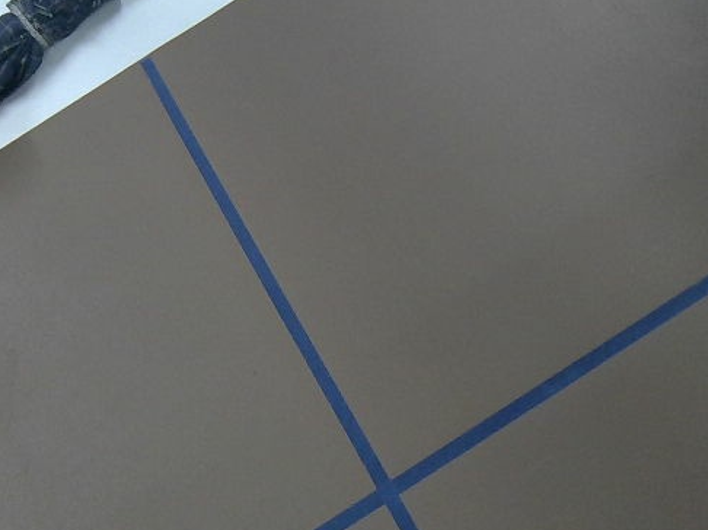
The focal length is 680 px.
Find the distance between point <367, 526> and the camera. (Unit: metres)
Looks like 0.418 metres.

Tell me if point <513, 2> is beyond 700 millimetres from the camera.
no

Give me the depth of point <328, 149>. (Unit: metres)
About 0.511 metres from the camera.

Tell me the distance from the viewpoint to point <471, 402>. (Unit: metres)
It's 0.429 metres away.

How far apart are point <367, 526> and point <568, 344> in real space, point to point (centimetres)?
Straight line: 17.1 centimetres.

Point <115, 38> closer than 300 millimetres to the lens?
no

